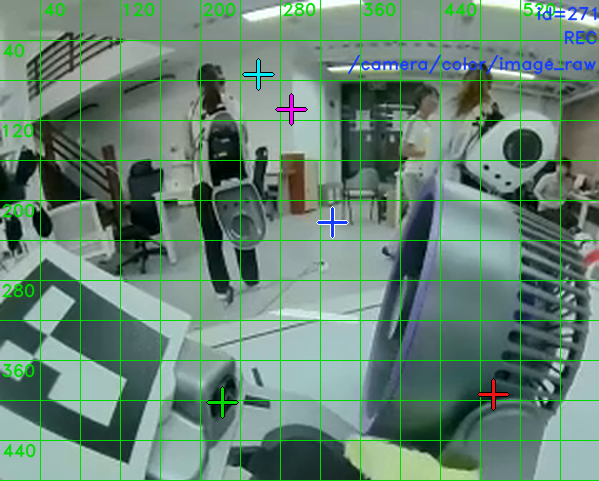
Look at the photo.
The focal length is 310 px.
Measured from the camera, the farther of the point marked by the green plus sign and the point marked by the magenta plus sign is the point marked by the magenta plus sign.
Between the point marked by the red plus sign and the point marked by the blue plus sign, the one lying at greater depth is the point marked by the blue plus sign.
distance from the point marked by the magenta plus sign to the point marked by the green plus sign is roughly 565 cm
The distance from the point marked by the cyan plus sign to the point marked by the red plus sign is 591 cm.
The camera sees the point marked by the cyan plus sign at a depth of 526 cm.
